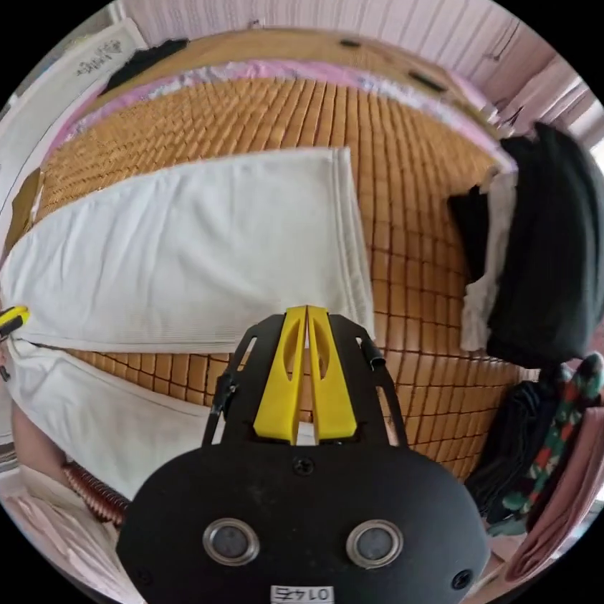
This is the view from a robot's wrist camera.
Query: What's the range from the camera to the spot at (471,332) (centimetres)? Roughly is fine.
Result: 22 centimeters.
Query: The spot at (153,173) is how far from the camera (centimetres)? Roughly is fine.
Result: 24 centimeters.
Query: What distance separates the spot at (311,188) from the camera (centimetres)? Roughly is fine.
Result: 24 centimeters.
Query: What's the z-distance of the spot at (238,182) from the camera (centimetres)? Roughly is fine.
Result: 24 centimeters.
